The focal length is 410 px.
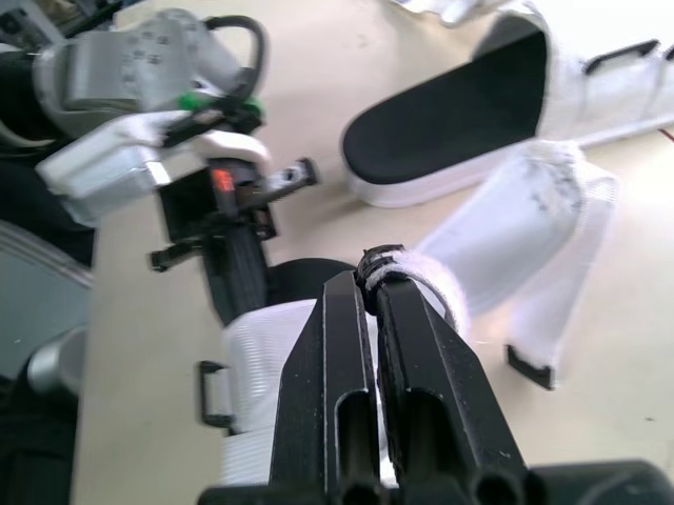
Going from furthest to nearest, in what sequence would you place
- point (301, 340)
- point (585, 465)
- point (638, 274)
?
point (638, 274)
point (301, 340)
point (585, 465)

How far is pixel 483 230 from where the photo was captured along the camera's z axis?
0.147 m

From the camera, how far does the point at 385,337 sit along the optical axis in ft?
0.243

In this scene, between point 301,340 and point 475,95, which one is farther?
point 475,95

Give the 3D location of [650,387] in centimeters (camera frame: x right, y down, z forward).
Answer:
(13.9, 5.8, 18.1)

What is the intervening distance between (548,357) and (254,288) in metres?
0.138

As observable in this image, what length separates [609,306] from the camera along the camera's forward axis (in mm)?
202

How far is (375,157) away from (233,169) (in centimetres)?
9.7

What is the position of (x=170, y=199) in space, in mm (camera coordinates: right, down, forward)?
(-82, -28, 200)

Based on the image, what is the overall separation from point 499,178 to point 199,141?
12.5 cm

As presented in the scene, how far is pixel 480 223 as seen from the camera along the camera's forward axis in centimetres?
14.9

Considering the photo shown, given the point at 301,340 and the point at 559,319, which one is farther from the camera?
the point at 559,319

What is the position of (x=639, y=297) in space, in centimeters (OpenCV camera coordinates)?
(14.9, 2.0, 20.1)

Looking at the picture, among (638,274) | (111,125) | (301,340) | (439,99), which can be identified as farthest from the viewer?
(439,99)

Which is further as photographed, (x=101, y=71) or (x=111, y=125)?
(x=101, y=71)

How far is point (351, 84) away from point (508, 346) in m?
0.248

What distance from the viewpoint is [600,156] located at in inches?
9.78

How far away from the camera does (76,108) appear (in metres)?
0.234

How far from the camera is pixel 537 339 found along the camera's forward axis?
0.579 feet

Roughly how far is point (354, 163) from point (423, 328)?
0.204 m

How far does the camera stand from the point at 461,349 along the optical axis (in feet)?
0.229

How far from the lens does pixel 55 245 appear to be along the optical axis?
0.904 meters

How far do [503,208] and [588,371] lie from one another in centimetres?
10.1
